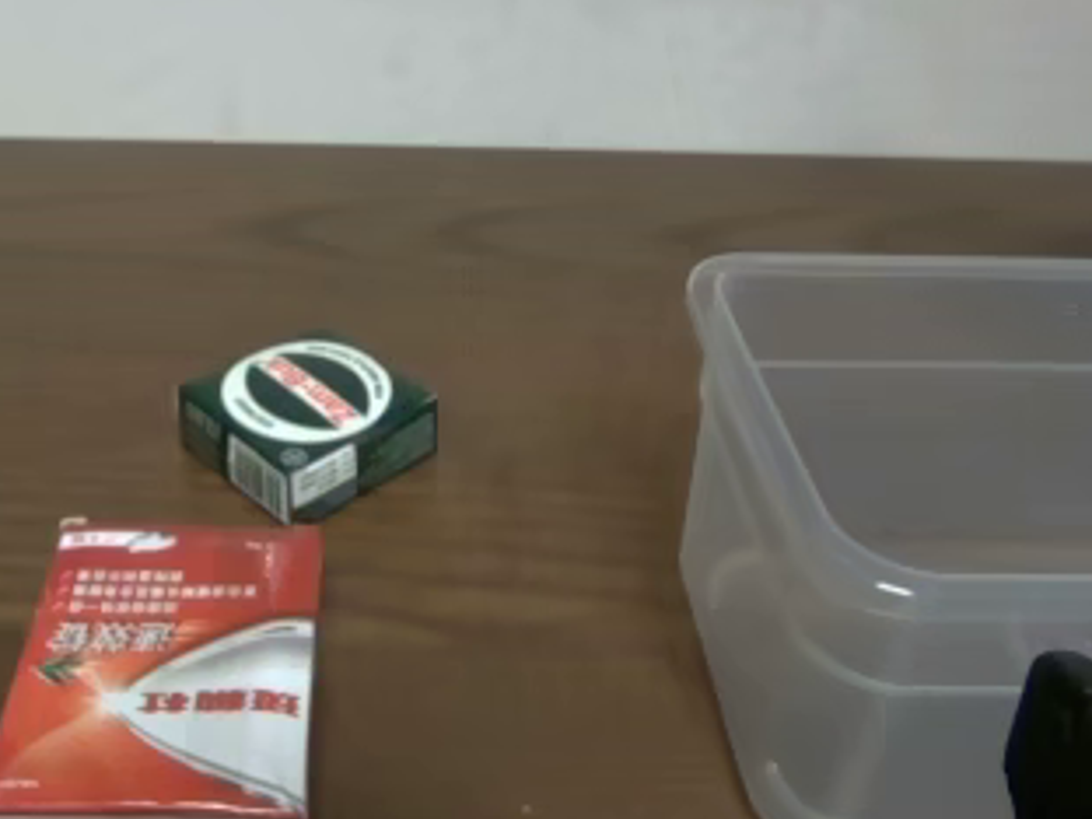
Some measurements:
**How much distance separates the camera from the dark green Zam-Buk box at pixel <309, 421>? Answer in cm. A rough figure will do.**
36 cm from the camera.

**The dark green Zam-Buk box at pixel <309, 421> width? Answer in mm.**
Somewhere near 70 mm.

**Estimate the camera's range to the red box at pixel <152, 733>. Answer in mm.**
Roughly 255 mm.

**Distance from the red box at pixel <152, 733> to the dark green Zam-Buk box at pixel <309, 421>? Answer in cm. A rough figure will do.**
approx 13 cm

